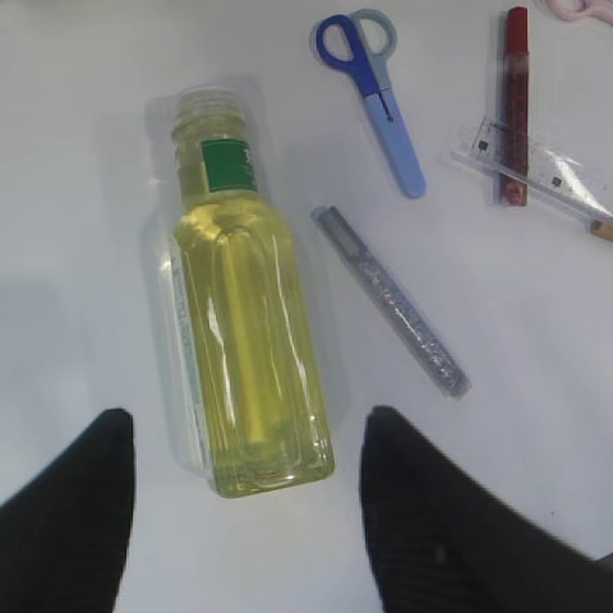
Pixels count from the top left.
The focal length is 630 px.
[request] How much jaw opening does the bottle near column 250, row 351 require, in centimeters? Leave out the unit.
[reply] 5.7
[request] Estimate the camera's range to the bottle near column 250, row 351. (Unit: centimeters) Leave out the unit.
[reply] 29.2
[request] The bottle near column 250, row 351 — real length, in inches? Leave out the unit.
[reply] 7.9
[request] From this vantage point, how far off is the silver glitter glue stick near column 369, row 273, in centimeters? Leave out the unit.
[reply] 35.5
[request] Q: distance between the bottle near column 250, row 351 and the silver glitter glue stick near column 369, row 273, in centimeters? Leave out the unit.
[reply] 10.0
